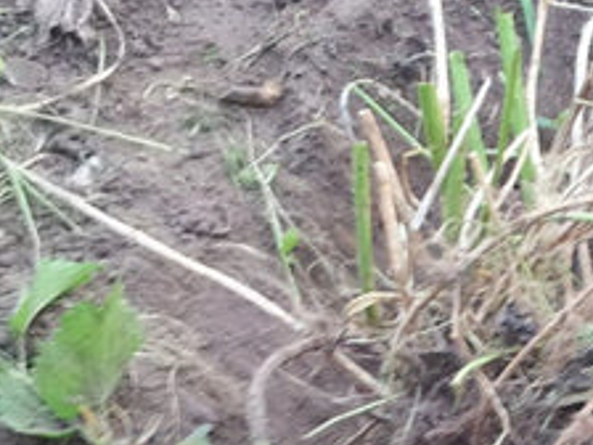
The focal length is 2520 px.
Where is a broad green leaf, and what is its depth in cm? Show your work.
Location: (88, 356)
Endpoints: (51, 409), (125, 300)
Apparent size = sqrt((125 - 51)^2 + (409 - 300)^2) = 132 px
Actual size ≈ 5.7 cm
Depth = focal length * actual size / apparent size = 2520 * 5.7 / 132 = 108.8 cm
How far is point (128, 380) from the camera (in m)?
1.12
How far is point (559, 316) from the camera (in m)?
1.06
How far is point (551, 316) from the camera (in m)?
1.08
